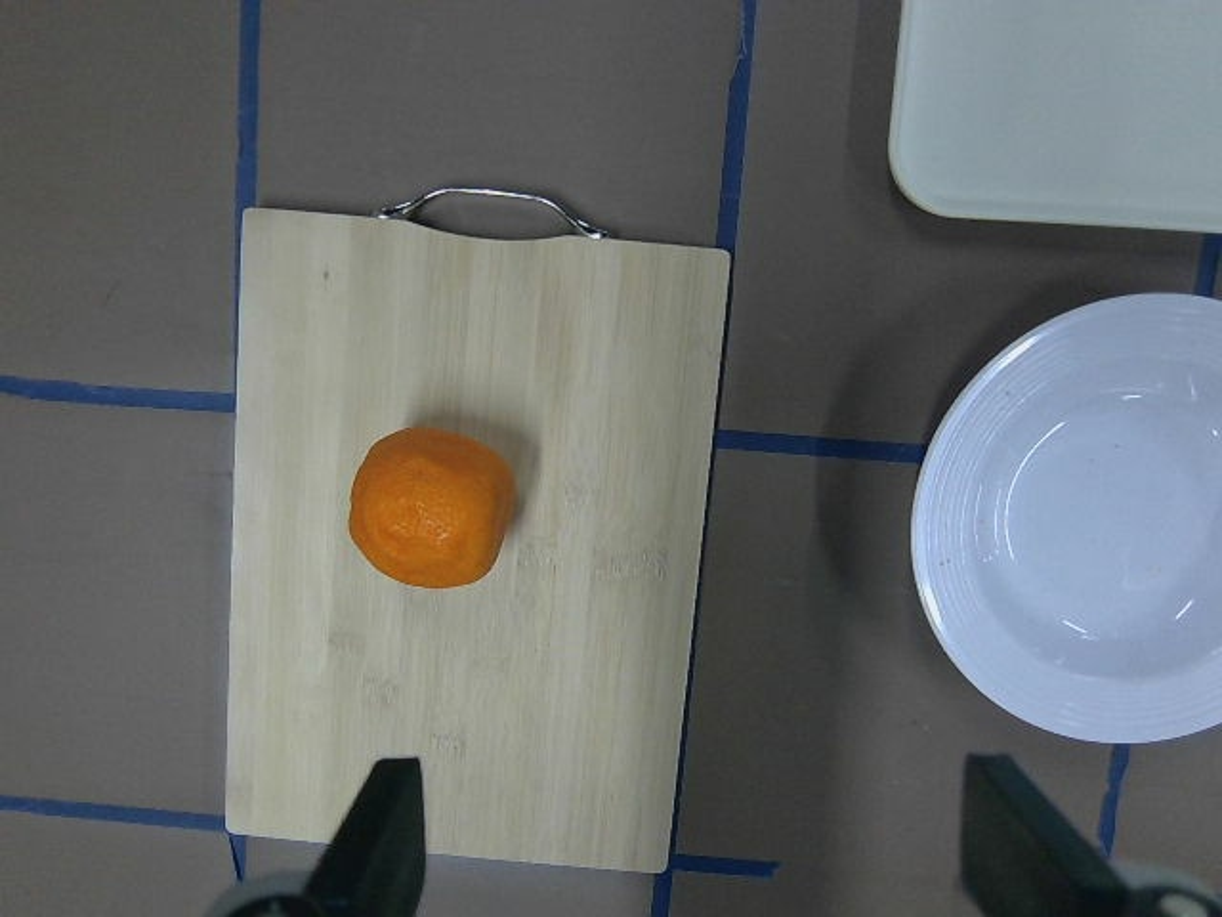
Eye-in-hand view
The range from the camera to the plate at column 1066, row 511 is 45.3 centimeters.
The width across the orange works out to 7.1 centimeters.
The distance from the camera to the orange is 38.9 centimeters.
